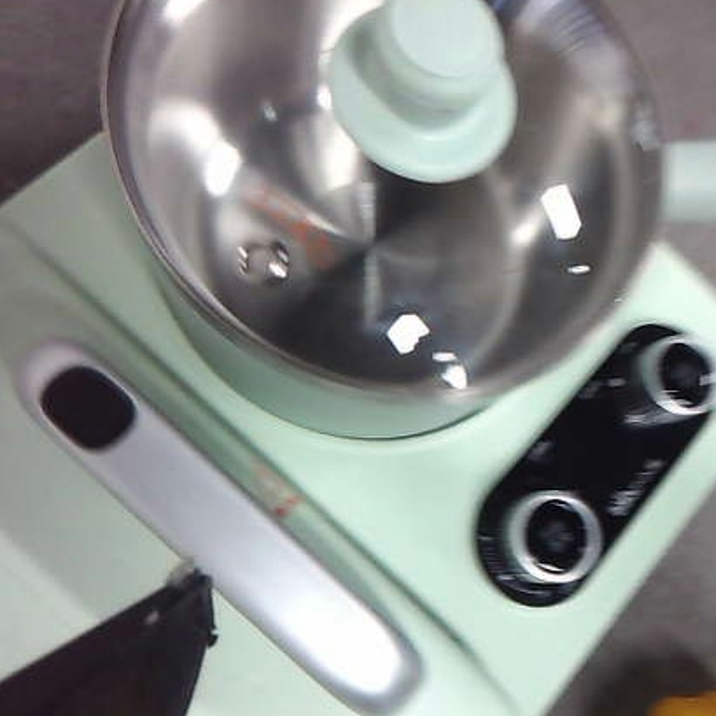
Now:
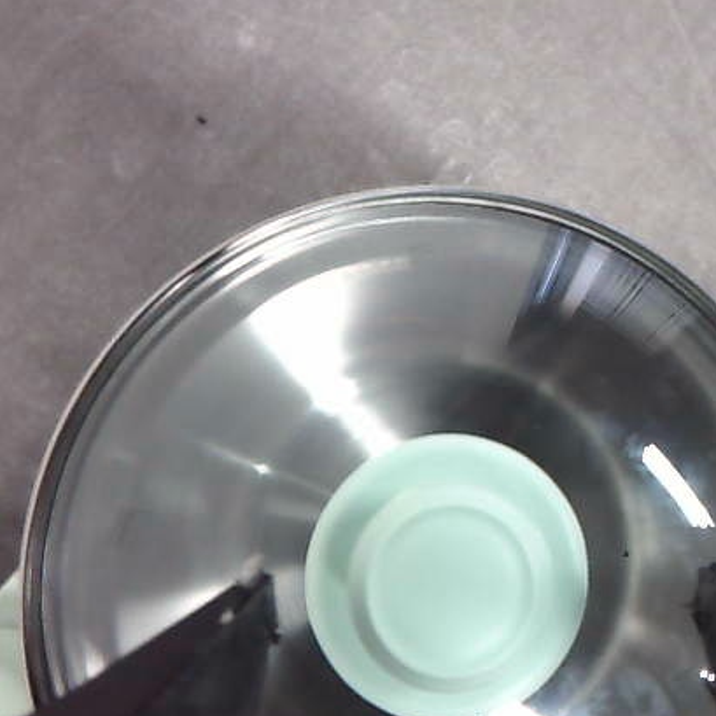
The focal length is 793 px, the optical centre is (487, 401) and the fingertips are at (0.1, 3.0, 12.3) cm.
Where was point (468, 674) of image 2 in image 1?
[455, 75]
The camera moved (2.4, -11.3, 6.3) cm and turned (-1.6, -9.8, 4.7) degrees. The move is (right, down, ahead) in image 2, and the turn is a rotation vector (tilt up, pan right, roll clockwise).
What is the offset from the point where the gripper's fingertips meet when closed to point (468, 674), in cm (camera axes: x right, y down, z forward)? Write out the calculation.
In image 1: (455, 75)
Lens distortion: small
Without the rotation = (455, 75) rotated by (1.6, 9.8, -4.7) degrees = (563, 45)
Disparity in y = 45 − 674 = -629 px
Pixels from centre = 45 − 401 = -356 px
Depth = (focal length × move down − pixels from centre × move ahead) ÷ disparity = (793 × (-11.3) − (-356) × 6.3) ÷ (-629) = (-8960.9 − (-2242.8)) ÷ (-629) = -6718.1 ÷ (-629) = 10.7 cm
Right of the camera = (x − centre x) × depth ÷ focal length = (468 − 487) × 10.7 ÷ 793 = -0.3 cm
Down from the camera = (y − centre y) × depth ÷ focal length = (674 − 401) × 10.7 ÷ 793 = 3.7 cm
Offset = (right, down, depth) − fingertips = (-0.3, 3.7, 10.7) − (0.1, 3.0, 12.3) = (-0.4, 0.7, -1.6) cm
If I closed now, would that point be between the fingertips? yes
